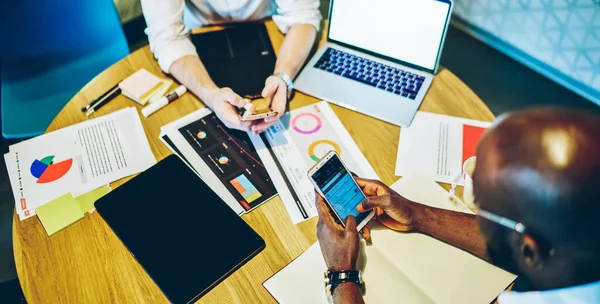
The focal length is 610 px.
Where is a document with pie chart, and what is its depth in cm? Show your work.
Pixel: (76, 160)
Endpoints: (10, 182), (144, 134)
Apparent span = √((144 − 10)² + (182 − 134)²) = 142 px
Real span ≈ 28.7 cm
Depth = focal length × real span / apparent span = 610 × 28.7 / 142 = 123.3 cm
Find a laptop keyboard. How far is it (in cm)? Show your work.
Pixel: (371, 73)
Endpoints: (319, 58), (420, 88)
Apparent span = √((420 − 319)² + (88 − 58)²) = 105 px
Real span ≈ 23.4 cm
Depth = focal length × real span / apparent span = 610 × 23.4 / 105 = 135.9 cm
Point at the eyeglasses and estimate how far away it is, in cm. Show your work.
Pixel: (492, 215)
Endpoints: (449, 193), (524, 232)
Apparent span = √((524 − 449)² + (232 − 193)²) = 85 px
Real span ≈ 12.3 cm
Depth = focal length × real span / apparent span = 610 × 12.3 / 85 = 88.3 cm
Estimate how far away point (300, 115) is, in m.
1.31
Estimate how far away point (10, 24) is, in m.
1.51
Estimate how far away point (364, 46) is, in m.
1.39
